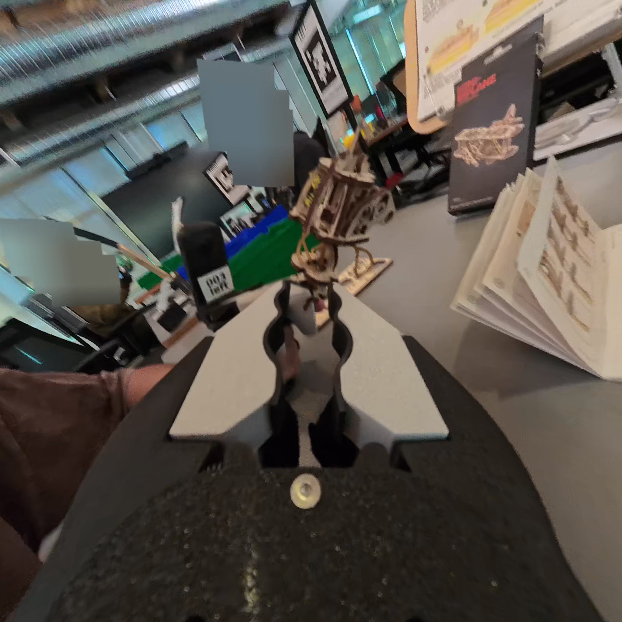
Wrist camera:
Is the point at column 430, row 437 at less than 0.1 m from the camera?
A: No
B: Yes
B: Yes
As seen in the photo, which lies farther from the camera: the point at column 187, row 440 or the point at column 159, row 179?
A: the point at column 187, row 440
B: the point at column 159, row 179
B: the point at column 159, row 179
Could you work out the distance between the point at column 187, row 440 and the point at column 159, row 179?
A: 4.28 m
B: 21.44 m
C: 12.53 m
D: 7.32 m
A: 4.28 m
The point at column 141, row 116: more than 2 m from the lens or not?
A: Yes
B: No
A: Yes
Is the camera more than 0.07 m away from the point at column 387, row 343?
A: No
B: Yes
B: Yes
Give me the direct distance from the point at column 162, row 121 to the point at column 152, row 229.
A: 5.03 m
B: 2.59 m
B: 2.59 m
